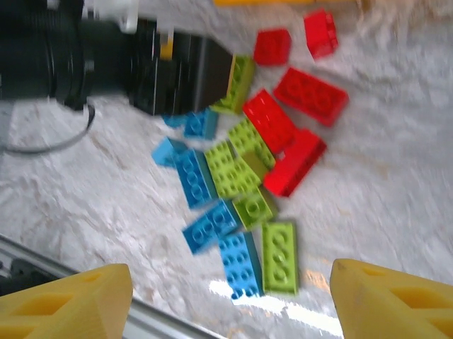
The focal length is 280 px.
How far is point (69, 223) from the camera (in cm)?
45.5
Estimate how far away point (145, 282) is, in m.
0.352
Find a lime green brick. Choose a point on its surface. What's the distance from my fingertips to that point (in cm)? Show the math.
Where the fingertips would meet: at (230, 274), depth ≈ 9.3 cm
Lime green brick: at (280, 268), depth ≈ 25.9 cm
Ahead = object depth − fingertip depth = 25.9 − 9.3 = 16.6 cm
Right of the fingertips ≈ 4.9 cm
Down from the fingertips ≈ 5.7 cm
Straight-line distance = √(ahead² + right² + down²) = √(16.6² + 4.9² + 5.7²) = 18.2 cm
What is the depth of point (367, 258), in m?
0.231
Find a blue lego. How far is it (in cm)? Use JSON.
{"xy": [221, 220], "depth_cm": 29.0}
